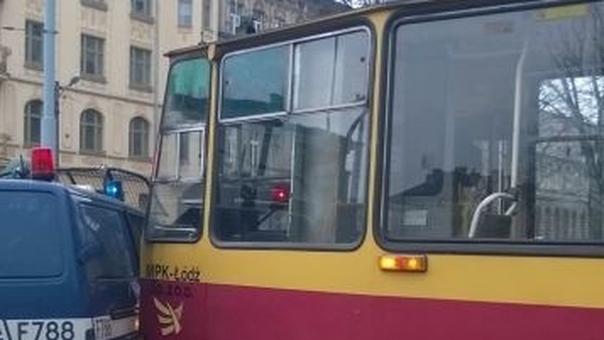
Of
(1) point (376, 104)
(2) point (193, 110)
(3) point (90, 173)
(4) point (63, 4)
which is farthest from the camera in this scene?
(4) point (63, 4)

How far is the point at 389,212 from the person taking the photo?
6186 mm

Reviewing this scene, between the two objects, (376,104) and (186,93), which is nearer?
(376,104)

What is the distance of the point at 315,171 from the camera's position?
658 cm

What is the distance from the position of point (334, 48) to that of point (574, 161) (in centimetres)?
173

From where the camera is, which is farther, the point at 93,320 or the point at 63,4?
the point at 63,4

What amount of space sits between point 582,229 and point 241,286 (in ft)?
7.78

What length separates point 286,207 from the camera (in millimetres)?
6744

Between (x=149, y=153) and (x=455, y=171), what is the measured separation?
4537 cm

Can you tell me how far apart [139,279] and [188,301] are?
2.66 ft

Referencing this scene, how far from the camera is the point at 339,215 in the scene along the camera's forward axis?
6420 millimetres

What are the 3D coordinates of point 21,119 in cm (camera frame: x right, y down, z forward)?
(-1229, -222, 4584)

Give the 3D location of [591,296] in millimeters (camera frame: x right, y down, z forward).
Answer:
(1478, 651, 5408)

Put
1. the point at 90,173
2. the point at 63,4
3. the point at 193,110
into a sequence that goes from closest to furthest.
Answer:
1. the point at 193,110
2. the point at 90,173
3. the point at 63,4

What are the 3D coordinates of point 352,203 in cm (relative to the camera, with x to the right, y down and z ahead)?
(30, 21, 635)

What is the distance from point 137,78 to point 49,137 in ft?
116

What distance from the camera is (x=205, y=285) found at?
23.6ft

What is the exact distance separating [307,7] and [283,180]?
51.6 meters

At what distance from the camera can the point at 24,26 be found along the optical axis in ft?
151

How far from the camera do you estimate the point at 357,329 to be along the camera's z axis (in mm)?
6209

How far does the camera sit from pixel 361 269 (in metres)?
6.23

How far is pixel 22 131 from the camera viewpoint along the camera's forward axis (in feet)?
151
